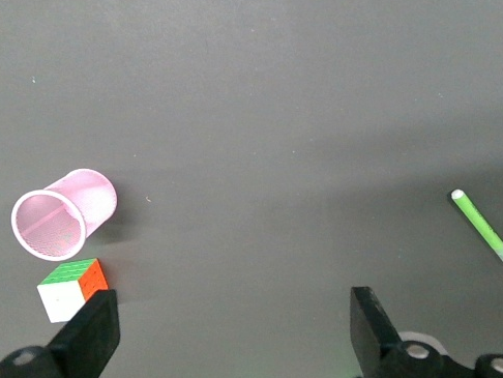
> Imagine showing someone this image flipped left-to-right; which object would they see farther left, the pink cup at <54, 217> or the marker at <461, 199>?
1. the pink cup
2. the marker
2
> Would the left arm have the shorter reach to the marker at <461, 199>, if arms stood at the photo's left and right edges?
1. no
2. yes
1
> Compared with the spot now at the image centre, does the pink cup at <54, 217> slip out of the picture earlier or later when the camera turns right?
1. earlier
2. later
1
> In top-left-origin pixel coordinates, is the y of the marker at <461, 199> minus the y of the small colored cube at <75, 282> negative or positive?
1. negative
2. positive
1
